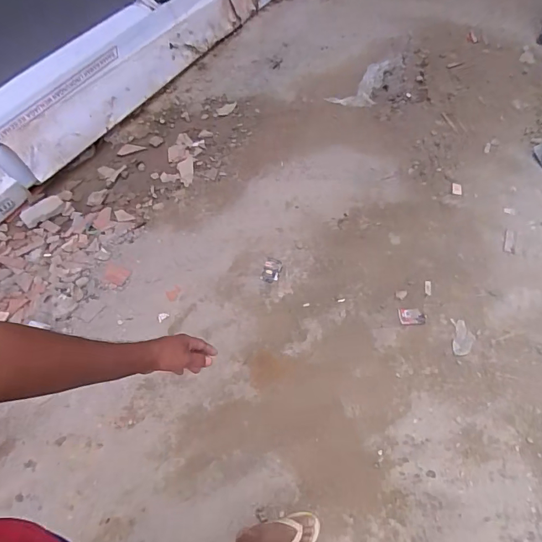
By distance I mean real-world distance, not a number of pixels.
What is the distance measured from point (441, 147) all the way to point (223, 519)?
2.155 m

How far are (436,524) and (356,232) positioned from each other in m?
1.186

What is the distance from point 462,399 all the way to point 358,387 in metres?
0.377

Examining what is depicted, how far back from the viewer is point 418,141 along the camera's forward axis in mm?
2382

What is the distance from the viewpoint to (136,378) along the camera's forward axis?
1519 millimetres

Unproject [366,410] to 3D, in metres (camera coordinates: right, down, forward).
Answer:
(0.348, 0.505, 1.488)

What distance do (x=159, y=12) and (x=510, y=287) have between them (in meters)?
2.443

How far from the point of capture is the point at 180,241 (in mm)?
1865

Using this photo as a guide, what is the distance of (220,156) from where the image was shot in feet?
7.261

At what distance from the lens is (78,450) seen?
1.393 m

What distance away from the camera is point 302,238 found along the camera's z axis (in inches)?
74.32

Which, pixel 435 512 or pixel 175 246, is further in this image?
pixel 175 246

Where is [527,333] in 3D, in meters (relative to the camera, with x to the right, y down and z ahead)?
(1.032, 0.252, 1.646)

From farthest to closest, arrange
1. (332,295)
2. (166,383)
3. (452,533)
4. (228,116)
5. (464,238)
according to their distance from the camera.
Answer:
(228,116) → (464,238) → (332,295) → (166,383) → (452,533)

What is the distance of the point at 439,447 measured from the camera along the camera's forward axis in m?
1.408

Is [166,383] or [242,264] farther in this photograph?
[242,264]

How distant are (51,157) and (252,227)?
100.5 cm

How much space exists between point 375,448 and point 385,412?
128 mm

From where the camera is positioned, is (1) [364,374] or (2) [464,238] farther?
(2) [464,238]

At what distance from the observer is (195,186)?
2.134 m

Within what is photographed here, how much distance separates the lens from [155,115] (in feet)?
7.689

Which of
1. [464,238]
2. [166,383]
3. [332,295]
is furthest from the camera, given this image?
[464,238]

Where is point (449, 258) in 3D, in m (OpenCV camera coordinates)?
(0.822, -0.060, 1.887)
